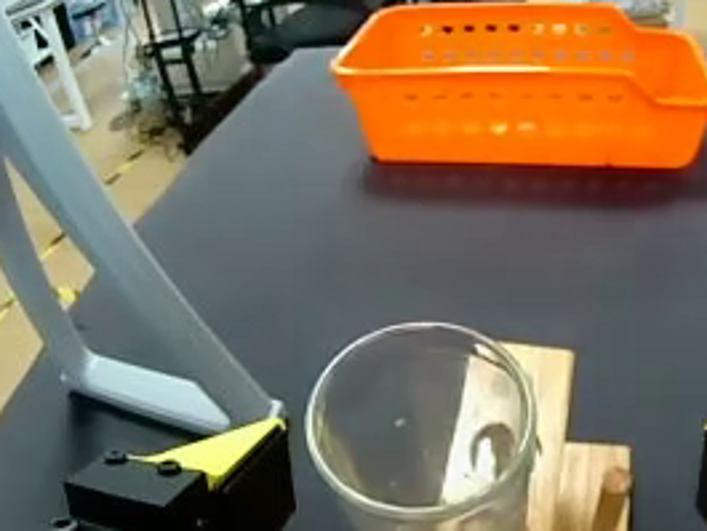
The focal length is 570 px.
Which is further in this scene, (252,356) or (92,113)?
(92,113)

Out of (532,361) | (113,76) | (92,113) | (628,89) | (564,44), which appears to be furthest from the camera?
(113,76)

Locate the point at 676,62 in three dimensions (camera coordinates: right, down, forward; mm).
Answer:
(280, -181, 418)

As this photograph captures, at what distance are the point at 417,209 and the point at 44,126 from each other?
0.28m

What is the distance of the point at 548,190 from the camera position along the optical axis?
392 mm

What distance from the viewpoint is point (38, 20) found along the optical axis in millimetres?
3904

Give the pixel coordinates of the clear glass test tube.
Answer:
[425,489]

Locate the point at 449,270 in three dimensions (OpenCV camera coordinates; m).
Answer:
(0.061, 0.004, 0.356)

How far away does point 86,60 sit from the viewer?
3.81 metres

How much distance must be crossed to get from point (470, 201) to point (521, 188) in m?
0.04

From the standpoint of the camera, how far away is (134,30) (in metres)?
2.90

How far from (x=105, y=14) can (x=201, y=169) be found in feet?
15.30

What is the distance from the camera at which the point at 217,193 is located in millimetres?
479

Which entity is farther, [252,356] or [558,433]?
[252,356]

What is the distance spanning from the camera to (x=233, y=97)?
2422 millimetres

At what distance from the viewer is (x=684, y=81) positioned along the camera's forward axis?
1.333ft

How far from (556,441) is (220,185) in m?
0.39

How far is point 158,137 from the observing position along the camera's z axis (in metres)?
2.44
